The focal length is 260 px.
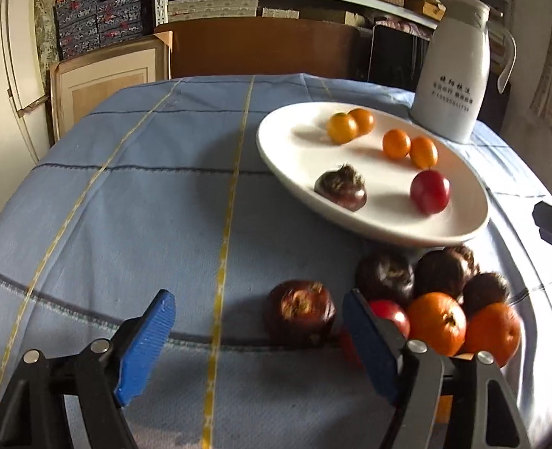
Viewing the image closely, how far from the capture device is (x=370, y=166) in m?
0.274

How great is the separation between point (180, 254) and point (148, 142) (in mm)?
190

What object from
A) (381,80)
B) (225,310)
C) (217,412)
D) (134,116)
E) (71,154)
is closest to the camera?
(217,412)

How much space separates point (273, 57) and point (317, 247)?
1085 millimetres

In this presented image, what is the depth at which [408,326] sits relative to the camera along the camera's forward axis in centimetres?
12.0

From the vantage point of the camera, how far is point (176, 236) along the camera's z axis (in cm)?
19.1

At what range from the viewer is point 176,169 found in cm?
25.3

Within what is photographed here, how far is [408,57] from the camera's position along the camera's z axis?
90.9 centimetres

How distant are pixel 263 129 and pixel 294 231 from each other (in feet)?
0.365

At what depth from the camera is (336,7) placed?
885mm

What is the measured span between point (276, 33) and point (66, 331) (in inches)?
47.41

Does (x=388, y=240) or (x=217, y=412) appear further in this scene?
(x=388, y=240)

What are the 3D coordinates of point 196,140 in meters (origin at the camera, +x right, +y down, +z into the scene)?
(-0.097, -0.104, 0.299)

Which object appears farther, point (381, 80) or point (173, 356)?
point (381, 80)

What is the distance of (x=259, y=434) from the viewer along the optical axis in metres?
0.102

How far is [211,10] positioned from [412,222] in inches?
46.73

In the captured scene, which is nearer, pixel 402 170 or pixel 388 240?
pixel 388 240

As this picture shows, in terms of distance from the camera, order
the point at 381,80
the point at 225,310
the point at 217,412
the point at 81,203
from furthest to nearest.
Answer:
the point at 381,80
the point at 81,203
the point at 225,310
the point at 217,412

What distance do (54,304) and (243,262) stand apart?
0.489 feet

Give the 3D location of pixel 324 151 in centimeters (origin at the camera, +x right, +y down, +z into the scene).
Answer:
(5.5, -8.3, 28.6)

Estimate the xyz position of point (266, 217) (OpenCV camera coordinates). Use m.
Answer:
(-0.008, -0.006, 0.214)

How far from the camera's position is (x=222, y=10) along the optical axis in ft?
2.763

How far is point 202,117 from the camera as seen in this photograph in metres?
0.348
